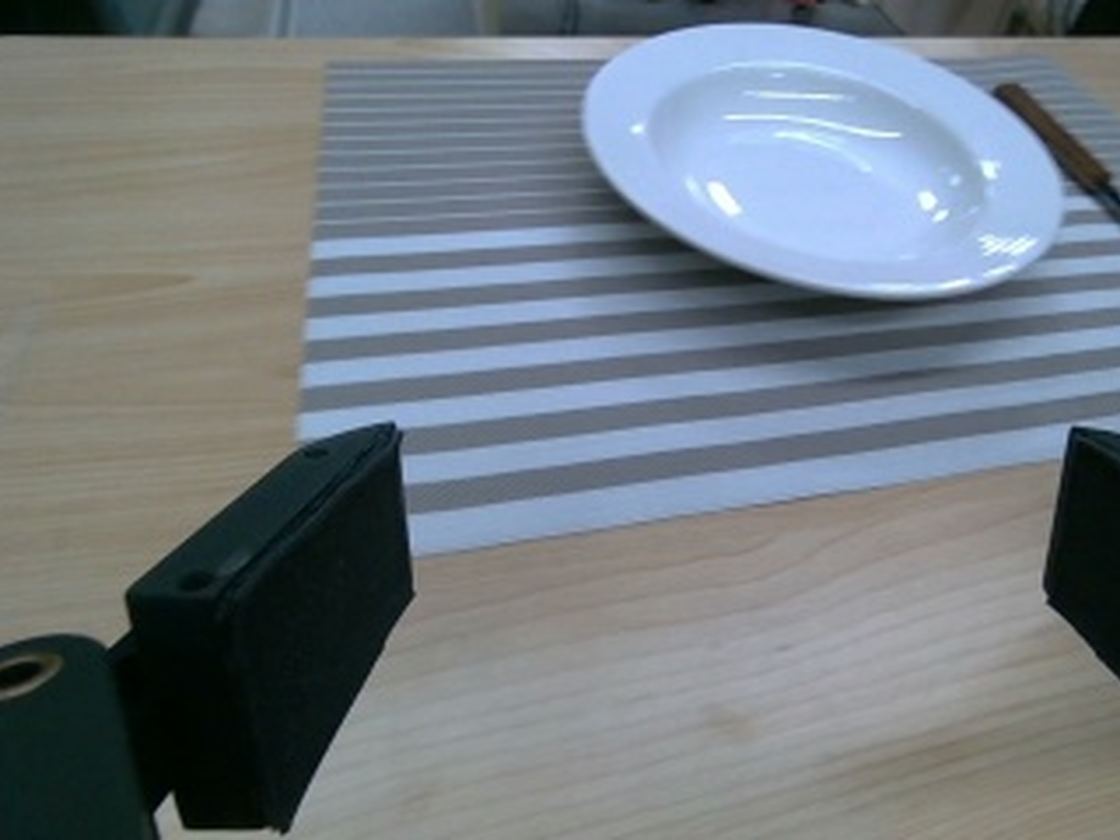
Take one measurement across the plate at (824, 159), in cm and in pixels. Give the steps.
Real size ≈ 20.5 cm
Edge pixels: (585, 113), (1062, 209)
Size in the image = √((1062 − 585)² + (209 − 113)²) = 487 px
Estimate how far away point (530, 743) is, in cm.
19.6
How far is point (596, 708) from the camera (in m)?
0.203
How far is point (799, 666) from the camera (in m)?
0.217
